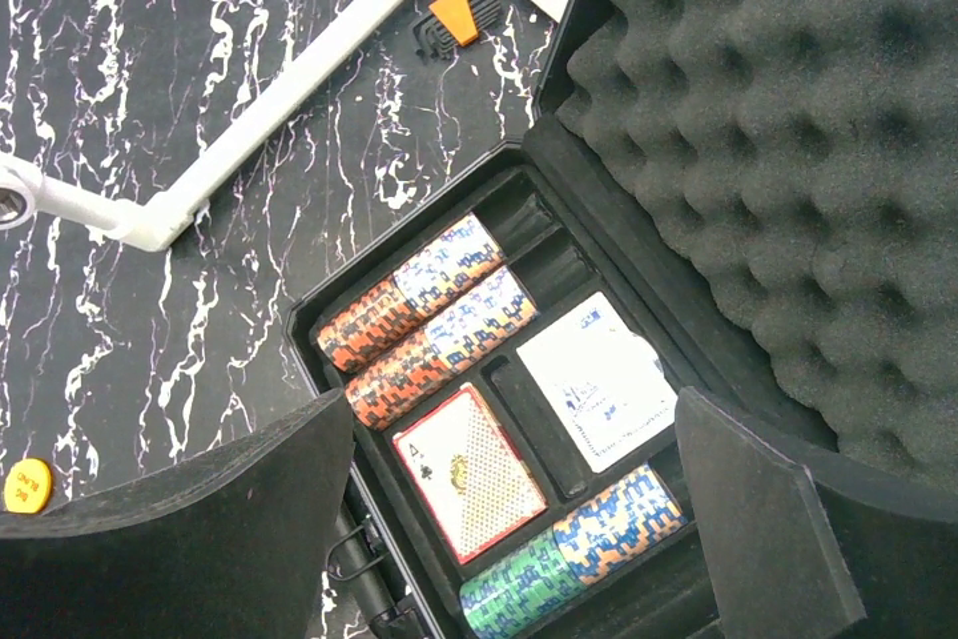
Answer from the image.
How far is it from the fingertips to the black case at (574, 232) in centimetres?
22.4
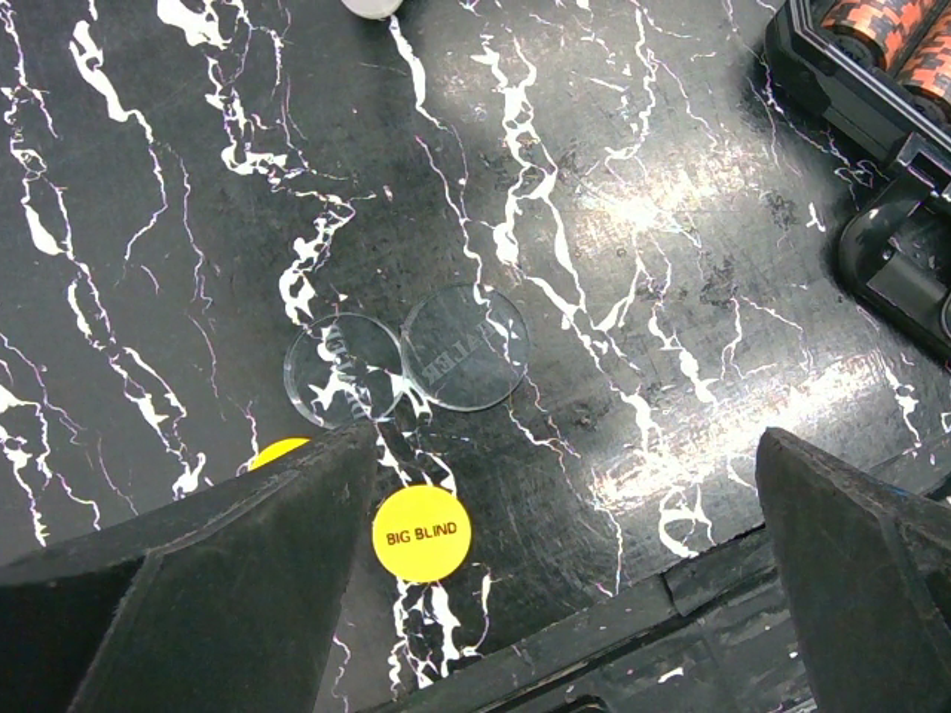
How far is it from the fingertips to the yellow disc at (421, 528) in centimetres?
19.3
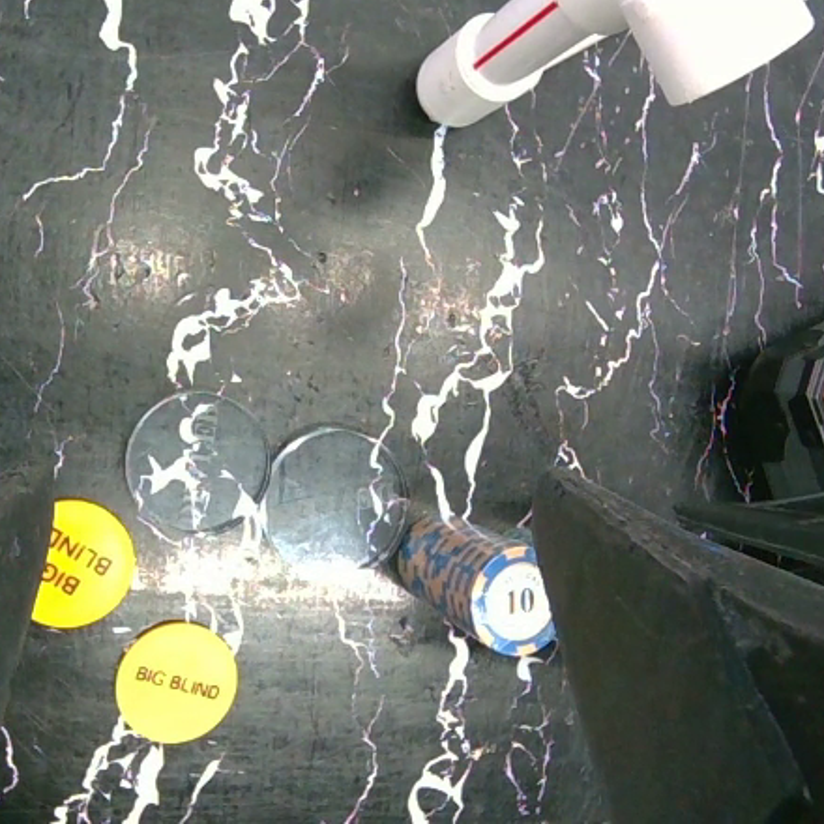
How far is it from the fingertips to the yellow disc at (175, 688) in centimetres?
20.5
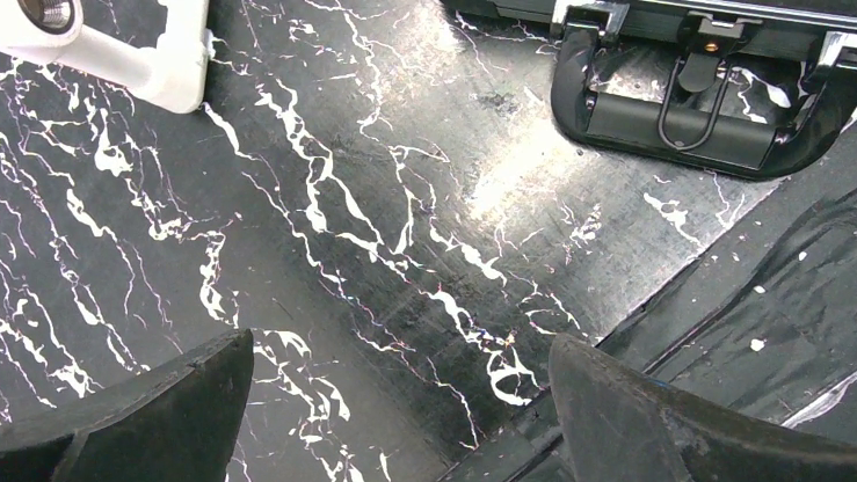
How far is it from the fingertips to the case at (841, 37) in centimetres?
23.9
